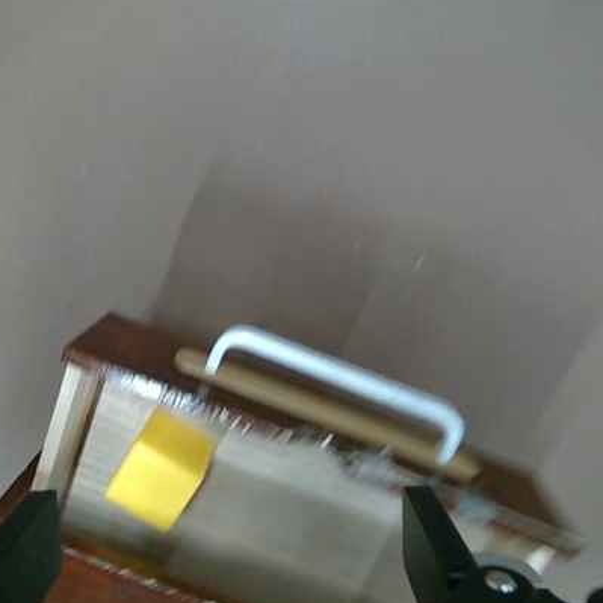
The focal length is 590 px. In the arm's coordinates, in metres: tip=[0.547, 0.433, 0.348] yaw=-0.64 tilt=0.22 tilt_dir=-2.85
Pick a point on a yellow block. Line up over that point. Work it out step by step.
Yellow block: pixel (160, 476)
Going straight down, the gripper lands at: (306, 238)
Gap right in the picture ~ -0.083 m
Gap up in the picture ~ -0.121 m
Picture right, in the arm's axes = (cos(yaw), sin(yaw)) = (cos(-0.64), sin(-0.64)) = (0.802, -0.597)
Picture up, in the arm's axes = (-sin(yaw), cos(yaw)) = (0.597, 0.802)
Move = gap right * picture right + gap up * picture up = -0.083 * (0.802, -0.597) + (-0.121) * (0.597, 0.802) = (-0.139, -0.047) m
Target = tip + move = (0.547, 0.433) + (-0.139, -0.047) = (0.408, 0.386) m
Distance to move = sqrt((-0.139)**2 + (-0.047)**2) = 0.147 m
Lined up to begin with (within 0.02 m)? 0.147 >= 0.02, so no
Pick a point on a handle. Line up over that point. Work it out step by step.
Handle: pixel (298, 358)
Going straight down, the gripper lands at: (306, 238)
Gap right in the picture ~ 0.004 m
Gap up in the picture ~ -0.048 m
Picture right, in the arm's axes = (cos(yaw), sin(yaw)) = (cos(-0.64), sin(-0.64)) = (0.802, -0.597)
Picture up, in the arm's axes = (-sin(yaw), cos(yaw)) = (0.597, 0.802)
Move = gap right * picture right + gap up * picture up = 0.004 * (0.802, -0.597) + (-0.048) * (0.597, 0.802) = (-0.025, -0.041) m
Target = tip + move = (0.547, 0.433) + (-0.025, -0.041) = (0.522, 0.392) m
Distance to move = sqrt((-0.025)**2 + (-0.041)**2) = 0.048 m
Lined up to begin with (within 0.02 m)? 0.048 >= 0.02, so no
